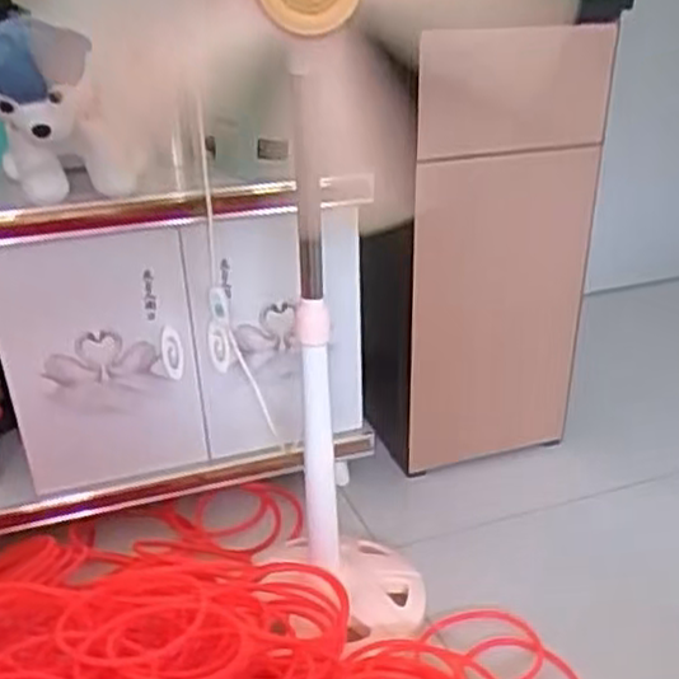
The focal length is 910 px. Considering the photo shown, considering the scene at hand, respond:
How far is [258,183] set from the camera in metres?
1.238

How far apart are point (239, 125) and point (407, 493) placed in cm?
66.9

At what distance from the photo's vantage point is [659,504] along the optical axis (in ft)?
4.880

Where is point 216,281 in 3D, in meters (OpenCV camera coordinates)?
(-0.153, -0.066, 1.212)

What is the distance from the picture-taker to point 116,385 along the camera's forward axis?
4.174ft

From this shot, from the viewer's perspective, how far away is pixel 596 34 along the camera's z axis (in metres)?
1.263

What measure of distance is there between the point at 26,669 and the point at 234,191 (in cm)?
64.8

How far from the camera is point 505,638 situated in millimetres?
1143

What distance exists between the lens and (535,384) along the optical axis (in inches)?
53.02

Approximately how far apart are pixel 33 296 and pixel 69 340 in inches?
2.67

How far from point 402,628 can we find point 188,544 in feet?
1.178

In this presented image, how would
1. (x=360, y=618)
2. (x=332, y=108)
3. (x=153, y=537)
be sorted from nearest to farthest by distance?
(x=332, y=108) → (x=360, y=618) → (x=153, y=537)

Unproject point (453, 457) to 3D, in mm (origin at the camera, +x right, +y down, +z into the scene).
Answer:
(190, 197, 1480)

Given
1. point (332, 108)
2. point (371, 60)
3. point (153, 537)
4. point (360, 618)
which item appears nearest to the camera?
point (371, 60)

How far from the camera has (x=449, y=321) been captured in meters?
1.215

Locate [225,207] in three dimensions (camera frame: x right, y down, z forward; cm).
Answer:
(-14.6, -16.5, 127.7)

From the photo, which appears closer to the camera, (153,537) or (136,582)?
(136,582)

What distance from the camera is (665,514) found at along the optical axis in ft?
4.921

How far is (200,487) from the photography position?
138.7 centimetres

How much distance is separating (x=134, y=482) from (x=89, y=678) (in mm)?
426

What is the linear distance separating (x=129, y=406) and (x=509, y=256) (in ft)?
1.856

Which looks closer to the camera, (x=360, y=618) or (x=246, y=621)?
(x=246, y=621)

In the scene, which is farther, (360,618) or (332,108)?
(360,618)
